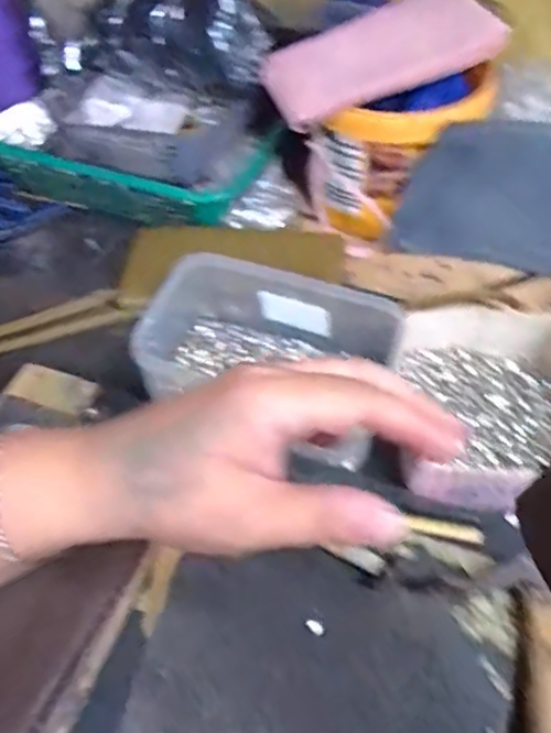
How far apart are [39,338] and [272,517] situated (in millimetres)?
465

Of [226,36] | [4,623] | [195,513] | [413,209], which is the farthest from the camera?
[413,209]

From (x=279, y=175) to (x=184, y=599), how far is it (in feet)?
1.399

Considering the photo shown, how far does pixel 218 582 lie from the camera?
0.474m

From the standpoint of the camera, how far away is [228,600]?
1.542ft

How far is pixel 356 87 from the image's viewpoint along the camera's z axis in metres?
0.616

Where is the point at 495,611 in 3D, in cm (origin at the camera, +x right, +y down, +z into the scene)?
(13.5, 15.1, 47.6)

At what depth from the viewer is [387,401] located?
245mm

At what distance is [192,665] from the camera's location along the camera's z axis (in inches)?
17.68

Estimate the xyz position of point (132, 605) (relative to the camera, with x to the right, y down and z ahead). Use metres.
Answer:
(-0.086, 0.141, 0.427)

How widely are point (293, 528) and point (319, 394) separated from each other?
4.4 cm

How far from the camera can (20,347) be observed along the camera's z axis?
634 mm

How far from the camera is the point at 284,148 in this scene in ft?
2.341

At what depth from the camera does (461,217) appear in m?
0.693

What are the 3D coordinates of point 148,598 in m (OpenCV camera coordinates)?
(-0.080, 0.141, 0.441)

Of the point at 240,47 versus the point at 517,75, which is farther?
the point at 517,75

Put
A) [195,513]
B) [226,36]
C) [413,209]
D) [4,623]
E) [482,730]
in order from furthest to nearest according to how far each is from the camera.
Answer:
[413,209] → [226,36] → [482,730] → [4,623] → [195,513]

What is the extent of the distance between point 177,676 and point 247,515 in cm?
25.7

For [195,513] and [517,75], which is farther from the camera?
[517,75]

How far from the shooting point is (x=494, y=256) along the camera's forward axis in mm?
728

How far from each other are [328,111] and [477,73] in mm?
152

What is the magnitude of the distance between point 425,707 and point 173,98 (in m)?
0.586

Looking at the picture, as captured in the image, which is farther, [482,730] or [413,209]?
[413,209]
